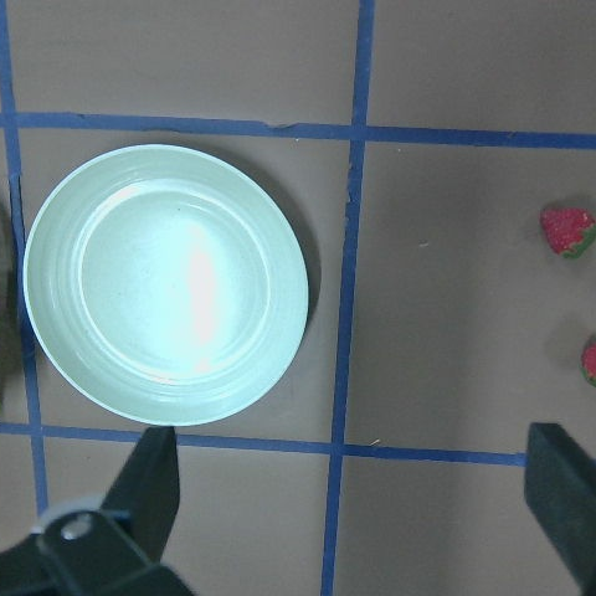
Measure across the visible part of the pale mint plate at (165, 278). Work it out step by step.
Physical size: about 19.3 cm
Opposite edges: (24, 285), (307, 285)
Size in the image = 307 - 24 = 283 px
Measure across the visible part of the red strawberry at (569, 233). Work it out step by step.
Physical size: about 3.2 cm
Opposite edges: (568, 207), (571, 257)
Size in the image = sqrt((571 - 568)^2 + (257 - 207)^2) = 50 px
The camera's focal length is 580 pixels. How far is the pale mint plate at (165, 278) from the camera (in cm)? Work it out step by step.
Distance from the camera = focal length * physical size / size in the image = 580 * 19.3 / 283 = 39.6 cm
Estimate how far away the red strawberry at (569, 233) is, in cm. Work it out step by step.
Distance from the camera = focal length * physical size / size in the image = 580 * 3.2 / 50 = 37.1 cm
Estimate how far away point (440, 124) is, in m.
0.381
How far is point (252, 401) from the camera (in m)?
0.410
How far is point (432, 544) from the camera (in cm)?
46.7
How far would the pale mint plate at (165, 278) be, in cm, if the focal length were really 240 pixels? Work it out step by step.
Distance from the camera = focal length * physical size / size in the image = 240 * 19.3 / 283 = 16.4 cm
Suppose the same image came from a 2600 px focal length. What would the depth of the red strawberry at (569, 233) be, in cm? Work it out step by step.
Distance from the camera = focal length * physical size / size in the image = 2600 * 3.2 / 50 = 166.4 cm
